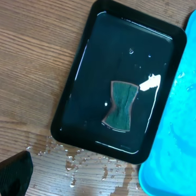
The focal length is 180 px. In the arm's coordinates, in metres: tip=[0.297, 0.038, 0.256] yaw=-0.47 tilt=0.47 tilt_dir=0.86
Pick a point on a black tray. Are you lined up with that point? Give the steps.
Black tray: pixel (113, 146)
Going straight down, the gripper lands at: (102, 114)
Offset right in the picture ≈ 0.023 m
Offset up in the picture ≈ -0.065 m
Picture right, in the arm's axes = (cos(yaw), sin(yaw)) = (cos(-0.47), sin(-0.47)) = (0.892, -0.453)
Picture up, in the arm's axes = (-sin(yaw), cos(yaw)) = (0.453, 0.892)
Move = offset right × picture right + offset up × picture up = 0.023 × (0.892, -0.453) + (-0.065) × (0.453, 0.892) = (-0.009, -0.068) m
Goal = tip + move = (0.297, 0.038) + (-0.009, -0.068) = (0.288, -0.030) m
Length of the move = √((-0.009)² + (-0.068)²) = 0.069 m
Lined up (within 0.02 m)? 0.069 ≥ 0.02, so no
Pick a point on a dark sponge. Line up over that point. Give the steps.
Dark sponge: pixel (120, 105)
Going straight down, the gripper lands at: (102, 114)
Offset right in the picture ≈ 0.034 m
Offset up in the picture ≈ 0.019 m
Picture right, in the arm's axes = (cos(yaw), sin(yaw)) = (cos(-0.47), sin(-0.47)) = (0.892, -0.453)
Picture up, in the arm's axes = (-sin(yaw), cos(yaw)) = (0.453, 0.892)
Move = offset right × picture right + offset up × picture up = 0.034 × (0.892, -0.453) + 0.019 × (0.453, 0.892) = (0.039, 0.002) m
Goal = tip + move = (0.297, 0.038) + (0.039, 0.002) = (0.336, 0.040) m
Length of the move = √(0.039² + 0.002²) = 0.039 m
Lined up to begin with (within 0.02 m)? 0.039 ≥ 0.02, so no
